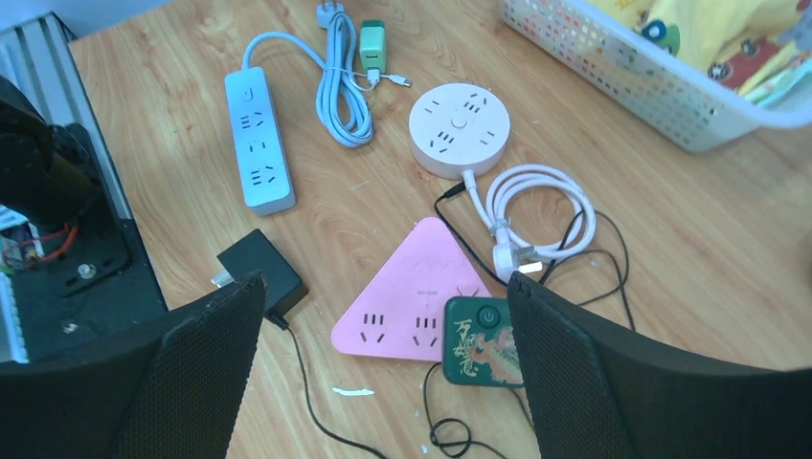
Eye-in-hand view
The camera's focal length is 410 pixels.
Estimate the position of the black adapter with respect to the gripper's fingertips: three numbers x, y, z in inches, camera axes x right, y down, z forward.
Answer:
(-4.9, 0.2, 8.3)
